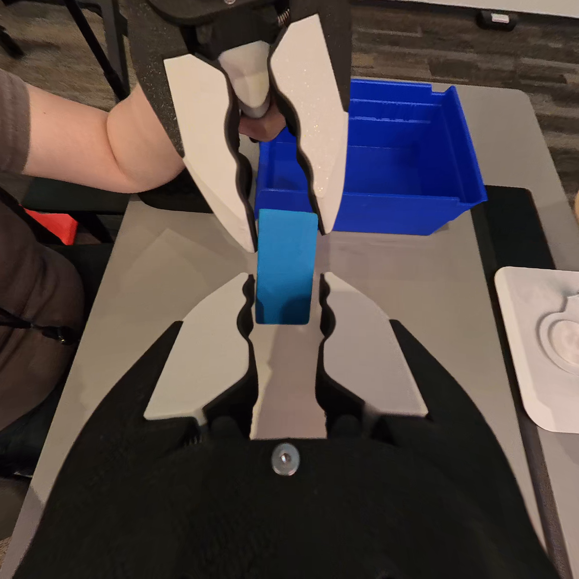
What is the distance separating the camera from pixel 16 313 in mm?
338

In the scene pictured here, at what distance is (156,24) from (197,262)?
28.6 cm

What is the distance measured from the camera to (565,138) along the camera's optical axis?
154.5 cm

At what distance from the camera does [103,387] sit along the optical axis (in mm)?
308

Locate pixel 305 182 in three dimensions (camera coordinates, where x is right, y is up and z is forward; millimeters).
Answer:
(27, 188, 426)

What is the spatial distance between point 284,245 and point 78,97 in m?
2.21

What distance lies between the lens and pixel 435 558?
3.9 cm

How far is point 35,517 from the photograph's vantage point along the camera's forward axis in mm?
262

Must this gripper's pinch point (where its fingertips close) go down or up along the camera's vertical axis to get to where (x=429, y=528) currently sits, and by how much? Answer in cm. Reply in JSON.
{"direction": "down", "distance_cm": 4.7}

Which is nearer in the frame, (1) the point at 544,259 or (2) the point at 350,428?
(2) the point at 350,428

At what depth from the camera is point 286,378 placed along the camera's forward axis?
0.32m

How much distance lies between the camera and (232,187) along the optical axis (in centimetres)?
11.8

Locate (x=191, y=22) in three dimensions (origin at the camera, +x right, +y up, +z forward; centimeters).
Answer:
(-4.2, 11.5, 10.5)

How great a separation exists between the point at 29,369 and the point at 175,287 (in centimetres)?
25.4

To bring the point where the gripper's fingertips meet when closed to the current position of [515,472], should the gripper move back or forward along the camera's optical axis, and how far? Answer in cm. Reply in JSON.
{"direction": "forward", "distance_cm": 14.8}

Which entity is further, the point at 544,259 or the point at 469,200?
the point at 544,259

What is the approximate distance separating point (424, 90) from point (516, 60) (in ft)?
8.19

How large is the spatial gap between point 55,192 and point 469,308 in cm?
82.2

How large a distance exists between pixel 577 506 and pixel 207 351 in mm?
476

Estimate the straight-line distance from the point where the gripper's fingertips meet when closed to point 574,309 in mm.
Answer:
471

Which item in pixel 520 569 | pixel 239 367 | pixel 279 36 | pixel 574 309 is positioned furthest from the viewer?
pixel 574 309

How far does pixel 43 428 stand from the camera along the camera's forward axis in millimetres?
399

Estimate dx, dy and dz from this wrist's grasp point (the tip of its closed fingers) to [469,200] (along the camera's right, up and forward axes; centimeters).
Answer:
(24.0, 11.1, 17.6)

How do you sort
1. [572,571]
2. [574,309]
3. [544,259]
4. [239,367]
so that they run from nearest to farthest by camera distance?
[239,367] → [572,571] → [574,309] → [544,259]

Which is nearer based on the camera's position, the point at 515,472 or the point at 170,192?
the point at 515,472

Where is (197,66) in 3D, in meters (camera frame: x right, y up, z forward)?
(-0.042, 0.101, 0.110)

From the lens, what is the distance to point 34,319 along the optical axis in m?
0.36
